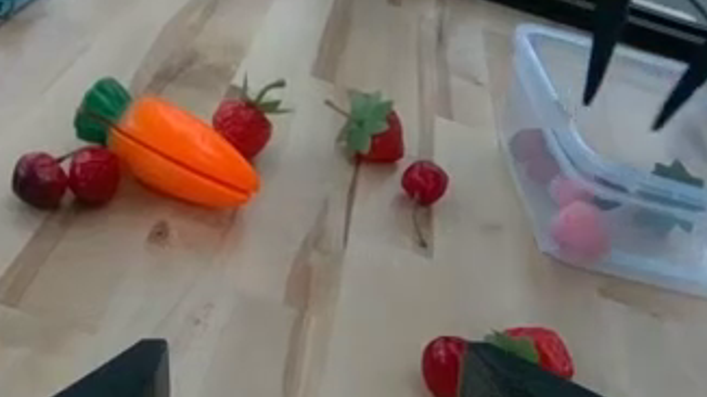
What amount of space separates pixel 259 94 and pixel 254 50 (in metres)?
0.076

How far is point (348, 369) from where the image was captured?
0.296 meters

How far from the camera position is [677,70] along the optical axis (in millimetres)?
560

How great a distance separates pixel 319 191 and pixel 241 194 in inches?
2.43

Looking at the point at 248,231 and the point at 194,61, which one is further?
the point at 194,61

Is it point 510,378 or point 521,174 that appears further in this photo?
point 521,174

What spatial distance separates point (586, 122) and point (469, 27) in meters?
0.163

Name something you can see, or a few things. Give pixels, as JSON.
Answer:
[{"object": "clear tub", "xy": [701, 176]}]

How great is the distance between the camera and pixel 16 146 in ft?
1.124

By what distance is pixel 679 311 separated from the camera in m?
0.407

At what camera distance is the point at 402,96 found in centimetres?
52.0

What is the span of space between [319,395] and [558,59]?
34.3cm

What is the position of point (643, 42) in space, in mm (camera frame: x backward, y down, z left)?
(-797, -162, -299)

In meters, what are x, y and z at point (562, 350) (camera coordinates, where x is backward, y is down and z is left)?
(-0.298, 0.063, -0.085)

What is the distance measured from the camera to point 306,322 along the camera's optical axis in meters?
0.311

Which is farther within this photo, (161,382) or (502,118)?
(502,118)

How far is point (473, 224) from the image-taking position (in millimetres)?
414

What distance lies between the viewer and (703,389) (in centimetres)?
36.0
